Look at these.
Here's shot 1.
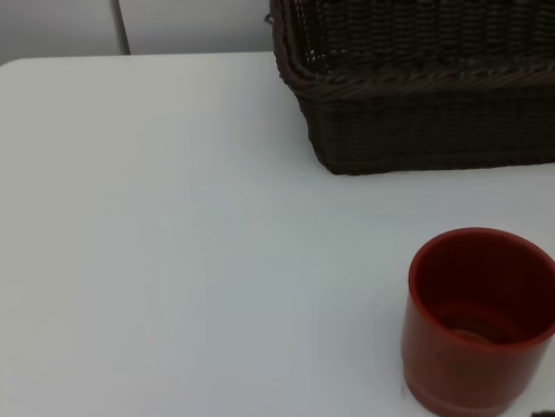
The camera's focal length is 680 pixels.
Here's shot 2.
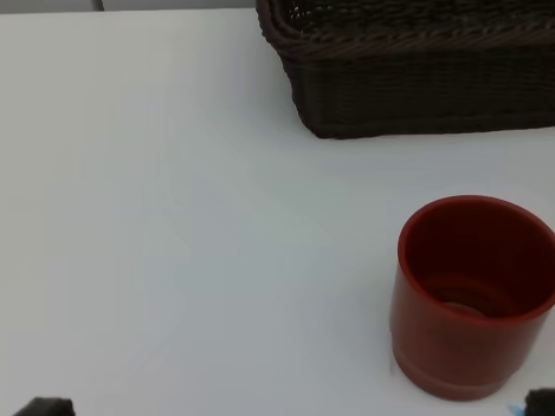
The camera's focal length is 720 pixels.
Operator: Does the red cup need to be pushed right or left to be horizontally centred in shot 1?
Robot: left
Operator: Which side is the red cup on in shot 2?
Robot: right
